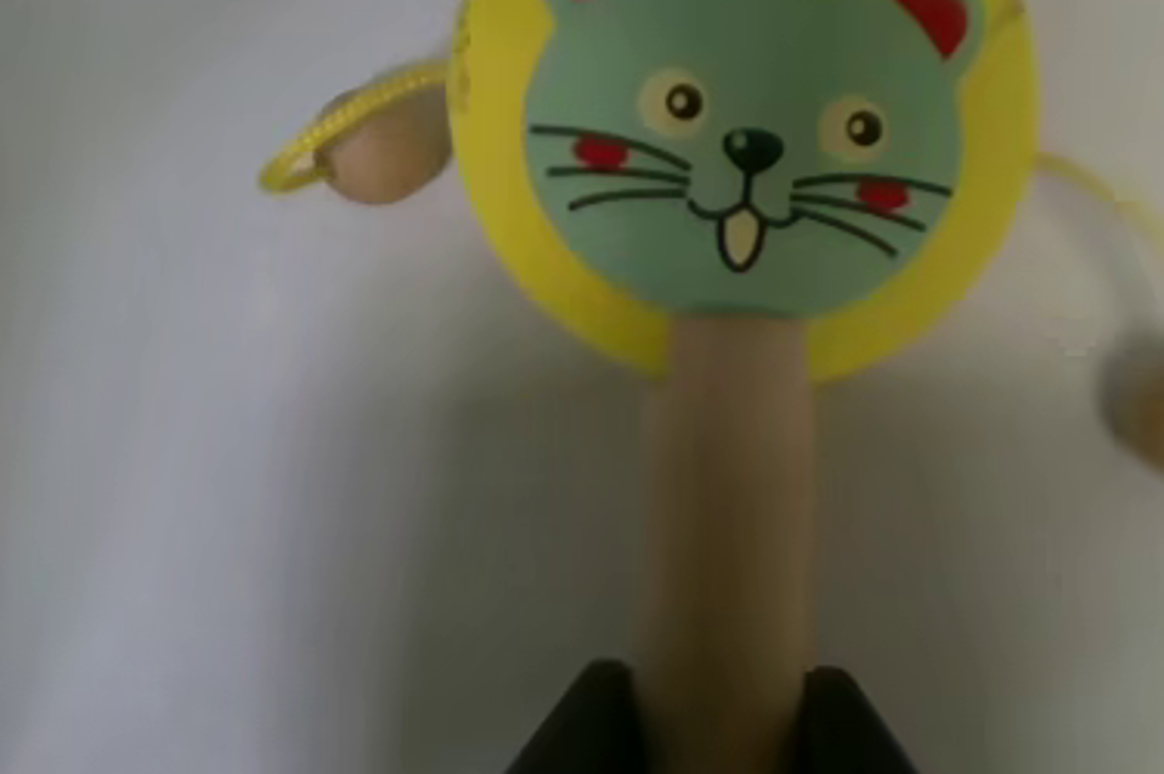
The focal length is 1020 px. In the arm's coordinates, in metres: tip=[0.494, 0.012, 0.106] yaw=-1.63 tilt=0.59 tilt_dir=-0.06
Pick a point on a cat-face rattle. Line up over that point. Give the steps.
Cat-face rattle: at (735, 78)
Going straight down, the gripper lands at: (716, 683)
Gap right in the picture ≈ 0.001 m
Gap up in the picture ≈ 0.055 m
Picture right, in the arm's axes = (cos(yaw), sin(yaw)) = (cos(-1.63), sin(-1.63)) = (-0.059, -0.998)
Picture up, in the arm's axes = (-sin(yaw), cos(yaw)) = (0.998, -0.059)
Move = gap right × picture right + gap up × picture up = 0.001 × (-0.059, -0.998) + 0.055 × (0.998, -0.059) = (0.055, -0.004) m
Goal = tip + move = (0.494, 0.012) + (0.055, -0.004) = (0.549, 0.008) m
Length of the move = √(0.055² + (-0.004)²) = 0.055 m
Lined up to begin with (within 0.02 m)? 0.055 ≥ 0.02, so no
